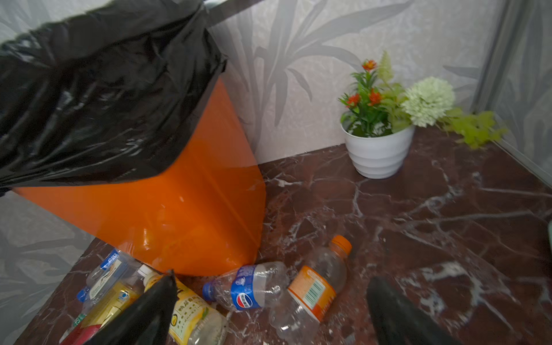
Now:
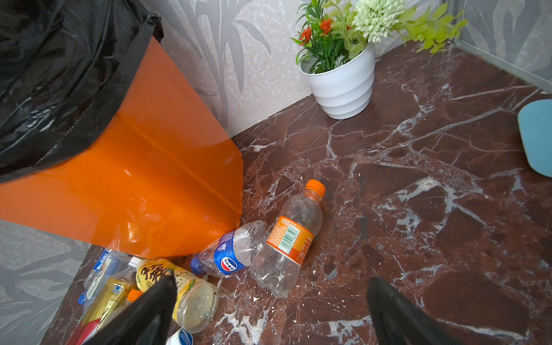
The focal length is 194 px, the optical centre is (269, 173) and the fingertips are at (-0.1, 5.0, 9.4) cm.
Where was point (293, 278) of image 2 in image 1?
[310, 333]
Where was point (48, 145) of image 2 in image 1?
[129, 167]
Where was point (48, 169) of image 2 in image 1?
[115, 183]
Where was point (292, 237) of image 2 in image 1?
[317, 293]
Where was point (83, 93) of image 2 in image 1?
[169, 128]
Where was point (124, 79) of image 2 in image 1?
[197, 115]
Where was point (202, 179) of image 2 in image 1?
[235, 210]
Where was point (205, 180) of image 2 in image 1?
[237, 210]
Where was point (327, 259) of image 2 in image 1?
[345, 321]
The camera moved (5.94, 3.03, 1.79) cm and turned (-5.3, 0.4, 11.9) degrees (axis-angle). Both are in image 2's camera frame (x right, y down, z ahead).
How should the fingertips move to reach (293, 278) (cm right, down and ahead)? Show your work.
Same point in image 1: (310, 333)
Lens distortion: small
Corrected for the turn = (310, 333) rotated by (5.3, -0.4, -11.9) degrees = (334, 294)
Shift in x = 334 − 293 = 41 px
Pixels from centre = 334 − 269 = 65 px
Depth = (focal length × move right − pixels from centre × move ahead) ÷ shift = (194 × 5.94 − 65 × 1.79) ÷ 41 = (1152.36 − 116.35) ÷ 41 = 1036.01 ÷ 41 = 25.3 cm
Right of the camera ≈ 3.2 cm
Down from the camera ≈ 12.7 cm
From the fingertips = (right, down, depth) − fingertips = (3.2, 12.7, 25.3) − (-0.1, 5.0, 9.4) = (3.3, 7.7, 15.9) cm
Would the fingertips close on that exact spot? no
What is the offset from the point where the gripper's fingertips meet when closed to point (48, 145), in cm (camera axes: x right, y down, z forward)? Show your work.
Same point in image 1: (129, 167)
Lens distortion: small
Corrected for the turn = (129, 167) rotated by (5.3, -0.4, -11.9) degrees = (127, 178)
Shift in x = 127 − 48 = 79 px
Pixels from centre = 127 − 269 = -142 px
Depth = (focal length × move right − pixels from centre × move ahead) ÷ shift = (194 × 5.94 − (-142) × 1.79) ÷ 79 = (1152.36 − (-254.18)) ÷ 79 = 1406.54 ÷ 79 = 17.8 cm
Right of the camera = (x − centre x) × depth ÷ focal length = (48 − 269) × 17.8 ÷ 194 = -20.3 cm
Down from the camera = (y − centre y) × depth ÷ focal length = (145 − 173) × 17.8 ÷ 194 = -2.6 cm
From the fingertips = (right, down, depth) − fingertips = (-20.3, -2.6, 17.8) − (-0.1, 5.0, 9.4) = (-20.2, -7.6, 8.4) cm
Would the fingertips close on that exact spot? no
